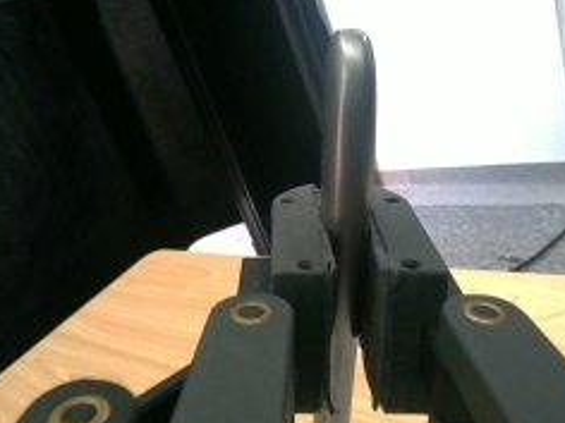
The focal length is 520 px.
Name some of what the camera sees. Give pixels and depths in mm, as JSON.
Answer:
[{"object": "knife", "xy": [348, 115], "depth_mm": 84}]

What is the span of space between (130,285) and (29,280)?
79.6 centimetres

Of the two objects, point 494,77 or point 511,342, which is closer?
point 511,342

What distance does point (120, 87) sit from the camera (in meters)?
1.460

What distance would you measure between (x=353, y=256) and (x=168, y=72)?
5.132ft

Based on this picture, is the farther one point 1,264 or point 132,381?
point 1,264

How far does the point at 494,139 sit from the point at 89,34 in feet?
4.209

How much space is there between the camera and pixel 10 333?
1.267 meters

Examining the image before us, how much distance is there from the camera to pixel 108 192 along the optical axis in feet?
4.753

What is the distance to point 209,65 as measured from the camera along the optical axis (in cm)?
148.2

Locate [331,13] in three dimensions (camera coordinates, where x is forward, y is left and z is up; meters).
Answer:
(1.849, -0.177, 0.715)

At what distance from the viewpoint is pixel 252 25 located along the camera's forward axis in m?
1.359

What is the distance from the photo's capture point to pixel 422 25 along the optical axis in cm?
166.0

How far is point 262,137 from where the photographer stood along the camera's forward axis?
1525mm

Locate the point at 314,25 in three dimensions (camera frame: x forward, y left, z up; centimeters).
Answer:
(184.2, -11.6, 66.8)

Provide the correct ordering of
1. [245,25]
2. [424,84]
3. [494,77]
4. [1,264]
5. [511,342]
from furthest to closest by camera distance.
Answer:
[424,84]
[494,77]
[245,25]
[1,264]
[511,342]

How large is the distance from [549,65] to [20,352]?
162.8cm

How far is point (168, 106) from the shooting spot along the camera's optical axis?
5.132ft
